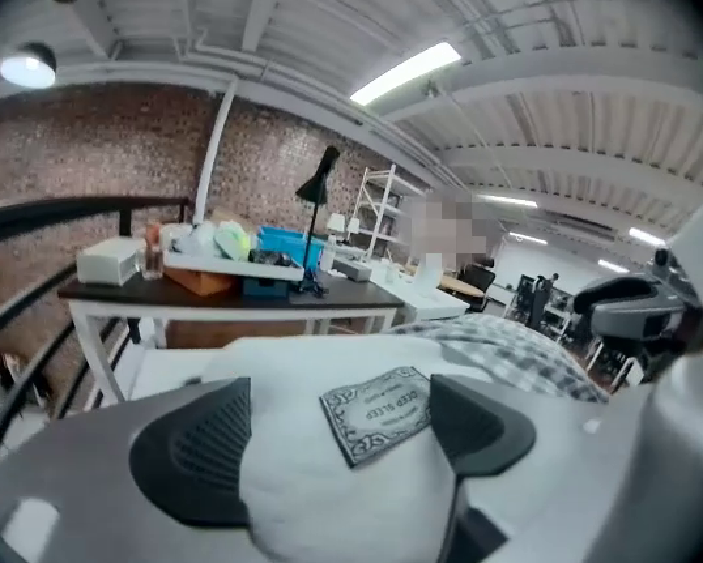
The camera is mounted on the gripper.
Question: Find the distance between the spot at pixel (348, 261) and the camera. (in cm) A rough figure will do.
Answer: 110 cm

Question: I want the depth gap: how far behind the spot at pixel (303, 295) is the spot at pixel (438, 303)? (in cm) A rough figure will do.
Answer: 36 cm

Question: If you stretched a string from the spot at pixel (379, 274) straight to the spot at pixel (510, 237), how long would it be? (in cm) A rough figure will do.
Answer: 584 cm

Question: Which sits further from the lens, the spot at pixel (510, 237) or the spot at pixel (369, 114)?
Answer: the spot at pixel (510, 237)

Question: What is the depth value of the spot at pixel (379, 274)? (in cm) A rough figure will do.
Answer: 115 cm

Question: Depth to the spot at pixel (213, 244), please. (in cm) A rough figure will do.
Answer: 45 cm

Question: Between the spot at pixel (369, 114) and the spot at pixel (438, 303), what's the distance? (in cm) A rough figure will do.
Answer: 256 cm

